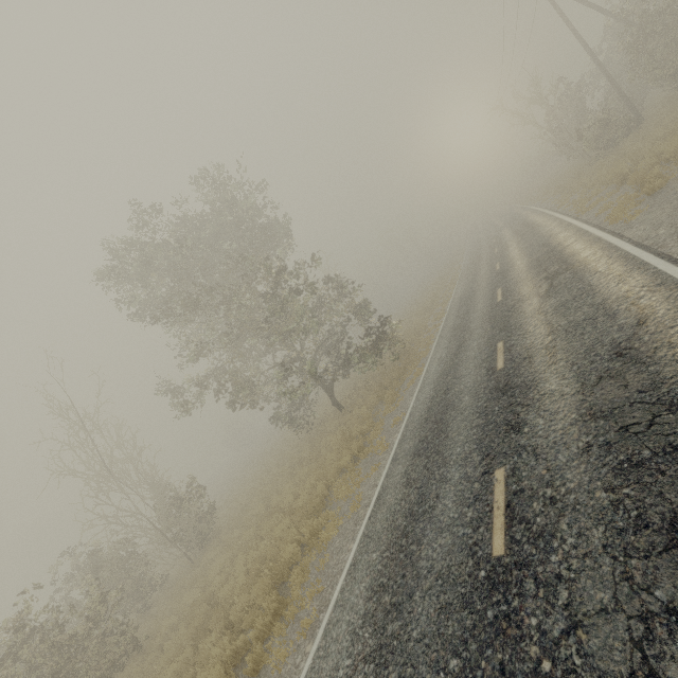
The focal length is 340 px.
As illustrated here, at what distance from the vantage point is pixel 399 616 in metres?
4.65

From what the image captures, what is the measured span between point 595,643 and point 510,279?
541 inches

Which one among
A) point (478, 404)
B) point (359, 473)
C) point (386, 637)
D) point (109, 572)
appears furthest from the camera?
point (109, 572)

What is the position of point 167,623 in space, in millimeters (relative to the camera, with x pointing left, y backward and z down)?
(6155, -12195, 10233)

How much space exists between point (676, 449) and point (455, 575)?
2.97 meters

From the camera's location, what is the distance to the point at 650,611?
2.74 m

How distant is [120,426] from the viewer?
20234 mm

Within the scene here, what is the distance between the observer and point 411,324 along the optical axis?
25.2 meters

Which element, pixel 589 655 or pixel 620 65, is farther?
pixel 620 65

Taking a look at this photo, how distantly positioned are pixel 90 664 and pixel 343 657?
11.7 meters

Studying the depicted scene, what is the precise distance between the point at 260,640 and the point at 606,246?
1322 centimetres

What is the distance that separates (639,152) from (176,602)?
26979 millimetres

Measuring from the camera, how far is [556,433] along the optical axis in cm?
512

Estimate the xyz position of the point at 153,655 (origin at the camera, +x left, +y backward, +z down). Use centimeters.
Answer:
(609, -1111, 1036)

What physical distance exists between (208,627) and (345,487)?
17.2ft

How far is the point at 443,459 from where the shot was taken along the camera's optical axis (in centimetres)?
702

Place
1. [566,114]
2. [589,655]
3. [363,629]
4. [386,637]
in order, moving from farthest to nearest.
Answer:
1. [566,114]
2. [363,629]
3. [386,637]
4. [589,655]

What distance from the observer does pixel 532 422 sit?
5.77 metres

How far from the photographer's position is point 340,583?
21.4ft

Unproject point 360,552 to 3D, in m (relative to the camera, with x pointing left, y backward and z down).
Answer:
(-0.43, -6.79, 4.27)

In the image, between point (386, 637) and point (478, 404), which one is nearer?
point (386, 637)

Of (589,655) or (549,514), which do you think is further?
(549,514)

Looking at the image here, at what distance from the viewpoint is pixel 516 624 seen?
342 centimetres
